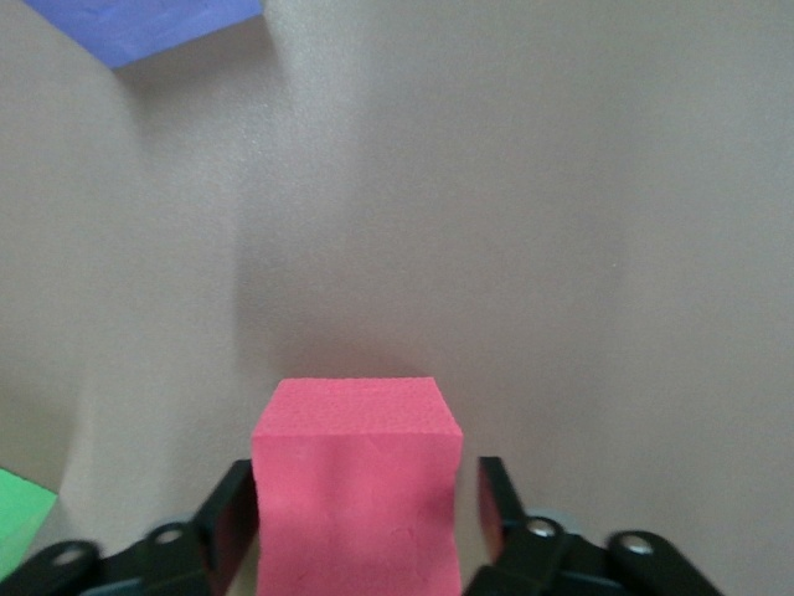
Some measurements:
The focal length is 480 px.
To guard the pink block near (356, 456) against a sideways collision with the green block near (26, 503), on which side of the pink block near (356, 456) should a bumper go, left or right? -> left
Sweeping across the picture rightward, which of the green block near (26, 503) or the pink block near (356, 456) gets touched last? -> the pink block
